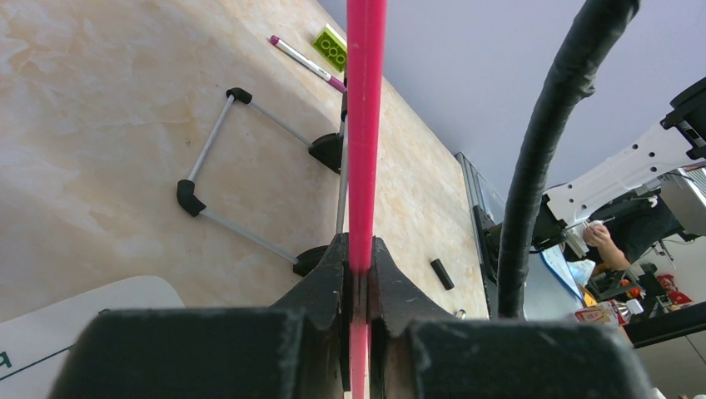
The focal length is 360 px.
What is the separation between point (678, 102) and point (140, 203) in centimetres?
56.1

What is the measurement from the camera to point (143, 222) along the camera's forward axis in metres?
0.212

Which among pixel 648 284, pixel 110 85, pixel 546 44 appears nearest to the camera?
pixel 110 85

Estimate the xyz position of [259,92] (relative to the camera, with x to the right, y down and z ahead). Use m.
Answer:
(-0.104, -0.112, 0.376)

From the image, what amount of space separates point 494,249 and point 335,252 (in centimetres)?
57.2

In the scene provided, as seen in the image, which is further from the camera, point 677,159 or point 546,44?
point 546,44

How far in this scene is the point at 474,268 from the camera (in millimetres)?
573

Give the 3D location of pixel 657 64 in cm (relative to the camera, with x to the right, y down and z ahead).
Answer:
(62.4, -28.3, 74.4)

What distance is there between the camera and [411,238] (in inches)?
18.27

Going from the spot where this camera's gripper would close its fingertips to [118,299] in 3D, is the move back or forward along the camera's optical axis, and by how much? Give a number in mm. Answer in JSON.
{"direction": "forward", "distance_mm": 30}

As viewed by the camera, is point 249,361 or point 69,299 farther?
point 69,299

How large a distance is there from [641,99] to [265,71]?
0.827 meters

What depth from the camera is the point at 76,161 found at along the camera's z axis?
0.200 m

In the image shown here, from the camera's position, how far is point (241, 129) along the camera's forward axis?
1.068ft

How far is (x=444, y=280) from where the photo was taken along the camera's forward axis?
460 mm

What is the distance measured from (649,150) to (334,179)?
0.404 meters

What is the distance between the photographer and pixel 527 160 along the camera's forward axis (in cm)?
8.6

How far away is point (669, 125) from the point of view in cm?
42.7

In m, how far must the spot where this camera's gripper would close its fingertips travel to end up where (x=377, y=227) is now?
0.265

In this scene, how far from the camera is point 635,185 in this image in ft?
1.566

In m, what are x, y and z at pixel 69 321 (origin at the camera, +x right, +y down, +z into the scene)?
(-0.131, 0.055, 0.160)

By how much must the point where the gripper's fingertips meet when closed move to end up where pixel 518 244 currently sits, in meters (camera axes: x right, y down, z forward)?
(0.043, -0.007, -0.052)

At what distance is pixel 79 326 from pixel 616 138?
3.364 feet

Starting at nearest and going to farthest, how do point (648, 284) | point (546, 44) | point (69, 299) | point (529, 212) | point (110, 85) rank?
point (529, 212) < point (69, 299) < point (110, 85) < point (546, 44) < point (648, 284)

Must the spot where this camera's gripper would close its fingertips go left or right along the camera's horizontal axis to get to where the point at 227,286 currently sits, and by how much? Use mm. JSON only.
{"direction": "left", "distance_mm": 85}

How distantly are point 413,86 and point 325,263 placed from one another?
30.80 inches

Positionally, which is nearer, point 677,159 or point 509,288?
point 509,288
